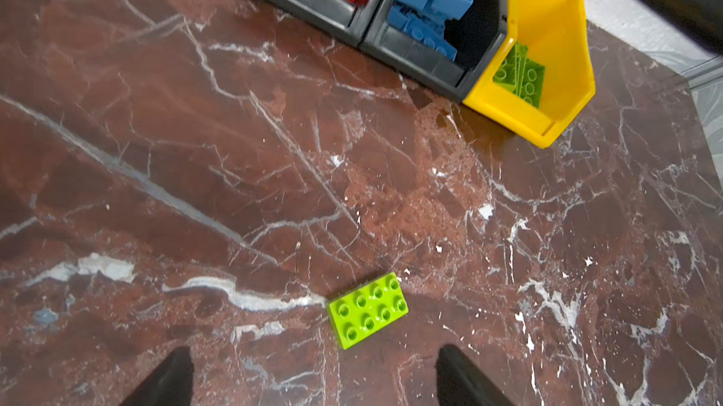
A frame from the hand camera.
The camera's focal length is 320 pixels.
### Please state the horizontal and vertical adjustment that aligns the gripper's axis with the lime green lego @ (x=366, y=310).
3.9 centimetres to the right, 10.4 centimetres down.

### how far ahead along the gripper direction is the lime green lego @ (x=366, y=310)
11.5 centimetres.

